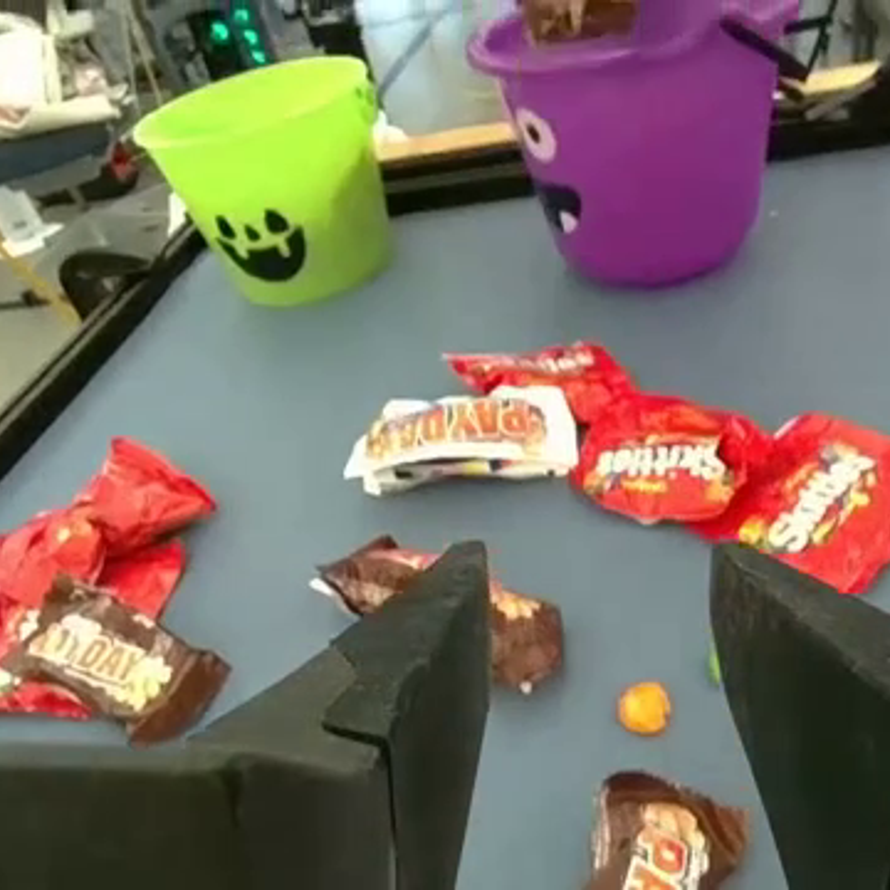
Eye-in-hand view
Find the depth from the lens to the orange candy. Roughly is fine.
25 centimeters
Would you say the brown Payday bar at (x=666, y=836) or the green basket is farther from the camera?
the green basket
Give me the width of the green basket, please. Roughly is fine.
12 centimeters
